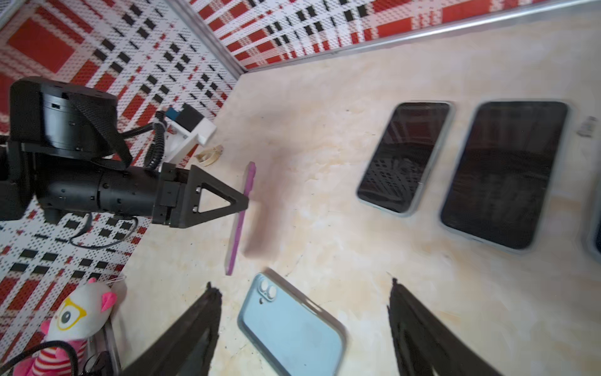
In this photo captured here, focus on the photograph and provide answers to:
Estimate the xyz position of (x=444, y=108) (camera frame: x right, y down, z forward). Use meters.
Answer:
(0.175, -0.087, 0.262)

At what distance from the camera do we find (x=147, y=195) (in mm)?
240

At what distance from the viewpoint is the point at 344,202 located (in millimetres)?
293

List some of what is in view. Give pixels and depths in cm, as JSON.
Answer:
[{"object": "light-blue case", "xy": [293, 328], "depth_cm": 25.6}]

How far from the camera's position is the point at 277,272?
0.302 m

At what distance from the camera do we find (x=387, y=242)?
0.242 meters

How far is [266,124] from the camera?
0.483 metres

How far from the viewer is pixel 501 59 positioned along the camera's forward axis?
261 mm

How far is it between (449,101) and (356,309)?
0.878 ft

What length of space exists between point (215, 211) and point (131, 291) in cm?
43.7

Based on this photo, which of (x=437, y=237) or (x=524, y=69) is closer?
(x=437, y=237)

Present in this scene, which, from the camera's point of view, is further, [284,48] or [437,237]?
[284,48]

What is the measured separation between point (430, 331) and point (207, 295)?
0.081 metres

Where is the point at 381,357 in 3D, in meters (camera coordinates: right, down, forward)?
(0.074, 0.156, 0.201)

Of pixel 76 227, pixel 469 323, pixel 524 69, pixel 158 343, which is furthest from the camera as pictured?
pixel 76 227

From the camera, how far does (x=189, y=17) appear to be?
596 millimetres

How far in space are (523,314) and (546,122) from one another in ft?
0.545

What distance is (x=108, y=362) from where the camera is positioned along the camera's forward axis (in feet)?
1.361
